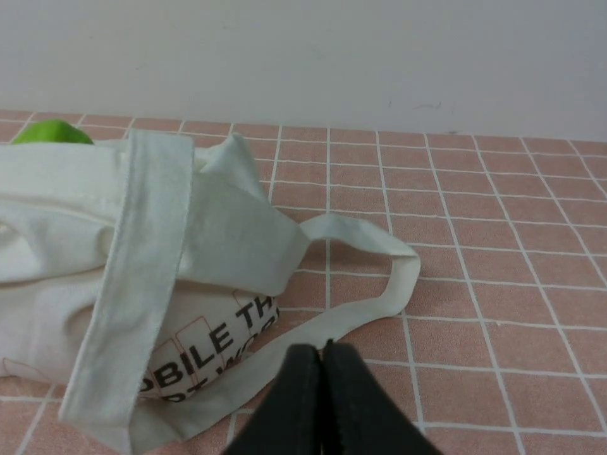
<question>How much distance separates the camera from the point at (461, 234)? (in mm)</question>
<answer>436</answer>
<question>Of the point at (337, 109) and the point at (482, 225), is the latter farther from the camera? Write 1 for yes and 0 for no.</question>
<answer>0</answer>
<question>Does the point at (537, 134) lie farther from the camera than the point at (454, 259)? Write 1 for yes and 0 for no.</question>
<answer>1</answer>
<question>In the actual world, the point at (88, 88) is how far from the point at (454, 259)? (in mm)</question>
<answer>376</answer>
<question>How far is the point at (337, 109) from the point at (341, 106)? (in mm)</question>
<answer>5</answer>
